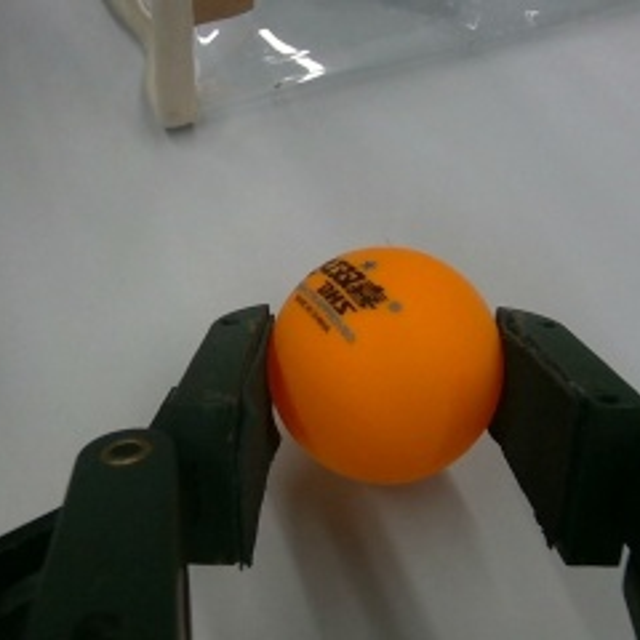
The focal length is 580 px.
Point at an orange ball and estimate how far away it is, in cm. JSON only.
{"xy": [385, 345], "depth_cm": 6.9}
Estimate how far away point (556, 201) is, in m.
0.16
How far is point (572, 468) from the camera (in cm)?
6.8
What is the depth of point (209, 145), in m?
0.16
